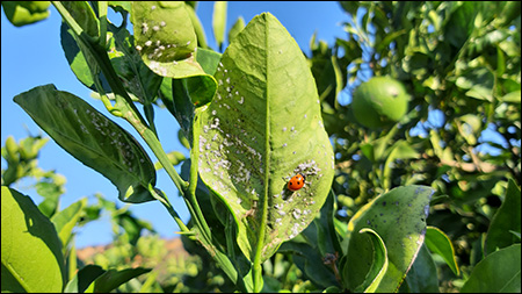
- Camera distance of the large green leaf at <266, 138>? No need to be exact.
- 28 cm.
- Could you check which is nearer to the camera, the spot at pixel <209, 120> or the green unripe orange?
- The spot at pixel <209, 120>.
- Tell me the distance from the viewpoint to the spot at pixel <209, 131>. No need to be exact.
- 28 cm.
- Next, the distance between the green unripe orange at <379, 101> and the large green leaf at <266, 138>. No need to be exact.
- 34 cm.
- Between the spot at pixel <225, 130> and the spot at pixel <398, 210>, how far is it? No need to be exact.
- 9 cm.
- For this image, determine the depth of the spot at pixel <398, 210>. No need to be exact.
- 32 cm.
